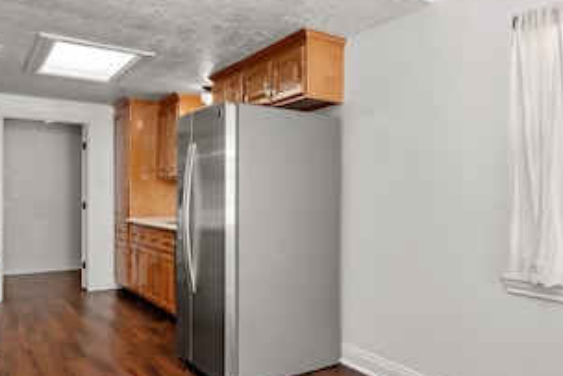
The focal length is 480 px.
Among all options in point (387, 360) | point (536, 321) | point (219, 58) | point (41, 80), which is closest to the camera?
point (536, 321)

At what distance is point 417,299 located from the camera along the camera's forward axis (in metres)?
2.95

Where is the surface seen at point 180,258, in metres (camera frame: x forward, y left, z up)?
(3.86, 0.70, -0.53)

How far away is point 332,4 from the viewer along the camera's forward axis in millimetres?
2977

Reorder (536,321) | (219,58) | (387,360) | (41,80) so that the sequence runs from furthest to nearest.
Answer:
(41,80), (219,58), (387,360), (536,321)

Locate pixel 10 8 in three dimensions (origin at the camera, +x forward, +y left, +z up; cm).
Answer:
(345, 161, 111)

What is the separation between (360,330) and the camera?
3457 mm

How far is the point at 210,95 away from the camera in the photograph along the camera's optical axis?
5.35m

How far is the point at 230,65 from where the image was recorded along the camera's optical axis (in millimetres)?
4588

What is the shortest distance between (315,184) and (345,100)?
2.24 feet

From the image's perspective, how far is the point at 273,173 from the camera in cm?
338

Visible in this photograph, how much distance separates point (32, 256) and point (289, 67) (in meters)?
6.02

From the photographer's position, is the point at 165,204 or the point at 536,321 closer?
the point at 536,321

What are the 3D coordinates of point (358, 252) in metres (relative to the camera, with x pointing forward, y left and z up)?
(3.51, -0.59, -0.48)

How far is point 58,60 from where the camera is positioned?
4.80 m

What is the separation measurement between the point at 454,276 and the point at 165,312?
354cm

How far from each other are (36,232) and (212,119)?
5752 mm

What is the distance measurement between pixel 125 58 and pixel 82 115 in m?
2.58

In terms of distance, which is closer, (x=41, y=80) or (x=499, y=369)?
(x=499, y=369)

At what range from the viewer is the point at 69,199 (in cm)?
836

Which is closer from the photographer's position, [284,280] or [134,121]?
[284,280]

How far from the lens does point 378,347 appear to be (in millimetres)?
3268

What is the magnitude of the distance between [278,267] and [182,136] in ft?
4.13
